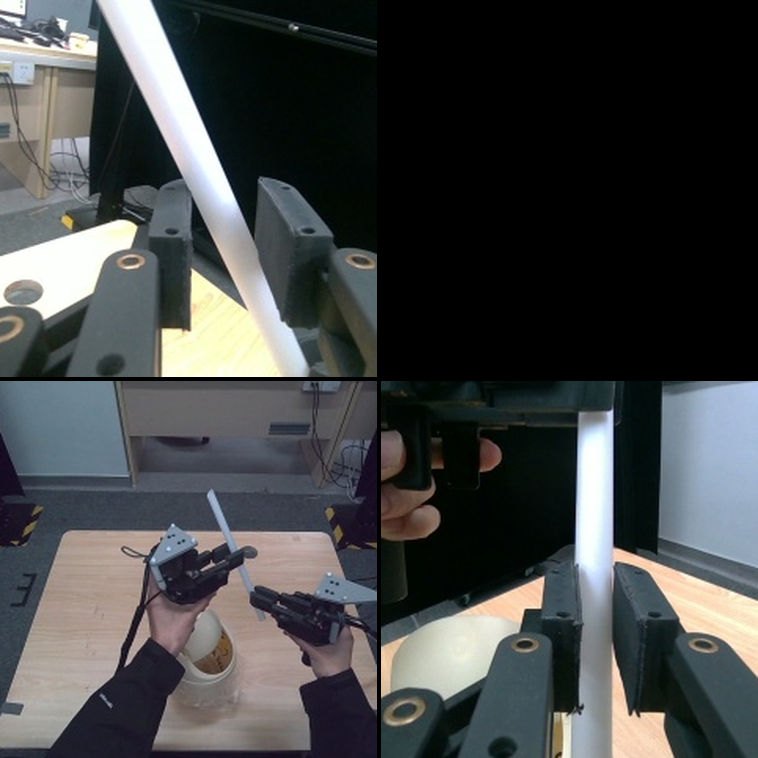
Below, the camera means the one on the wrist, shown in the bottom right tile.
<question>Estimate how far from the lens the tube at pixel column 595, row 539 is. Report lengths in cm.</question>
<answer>About 9.4 centimetres.</answer>
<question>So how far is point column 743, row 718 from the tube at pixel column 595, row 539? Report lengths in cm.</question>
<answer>roughly 5.6 centimetres</answer>
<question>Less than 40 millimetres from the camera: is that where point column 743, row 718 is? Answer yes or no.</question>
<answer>No</answer>
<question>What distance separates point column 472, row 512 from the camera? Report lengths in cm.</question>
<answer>140.0 centimetres or so.</answer>
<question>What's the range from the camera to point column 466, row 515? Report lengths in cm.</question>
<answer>Approximately 138.9 centimetres.</answer>
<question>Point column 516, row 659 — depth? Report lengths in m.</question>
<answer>It's about 0.064 metres away.</answer>
